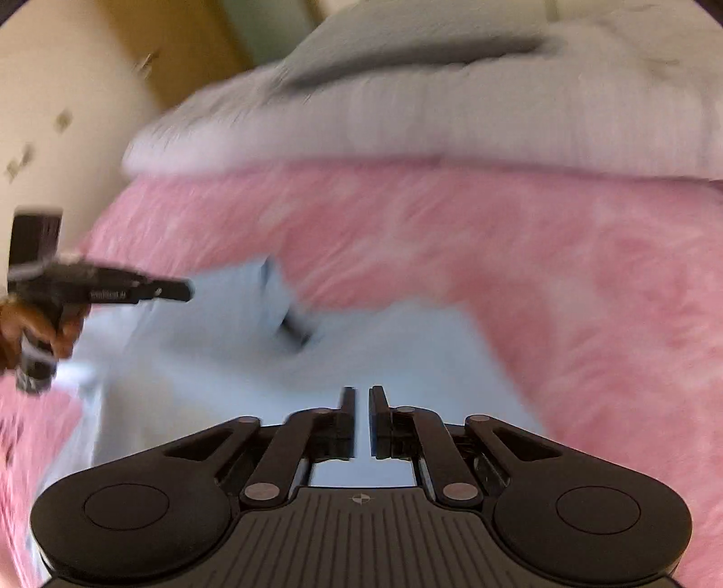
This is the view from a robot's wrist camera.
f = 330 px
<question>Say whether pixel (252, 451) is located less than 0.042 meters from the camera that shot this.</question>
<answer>no</answer>
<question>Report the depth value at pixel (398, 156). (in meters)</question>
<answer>0.366 meters</answer>
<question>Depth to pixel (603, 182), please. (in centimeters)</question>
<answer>24.1 centimeters</answer>
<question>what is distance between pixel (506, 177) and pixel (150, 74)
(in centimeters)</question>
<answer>201.5 centimeters</answer>
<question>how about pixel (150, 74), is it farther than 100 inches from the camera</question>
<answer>no</answer>
